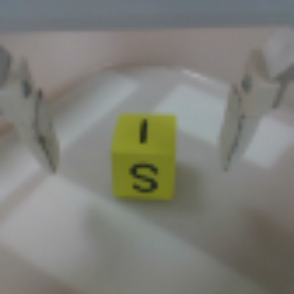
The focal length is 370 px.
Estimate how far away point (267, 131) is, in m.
0.245
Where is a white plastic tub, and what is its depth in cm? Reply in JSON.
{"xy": [71, 236], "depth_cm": 18.4}
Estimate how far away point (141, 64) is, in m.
0.299
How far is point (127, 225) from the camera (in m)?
0.189
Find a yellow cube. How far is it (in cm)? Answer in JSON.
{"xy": [145, 159], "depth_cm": 17.5}
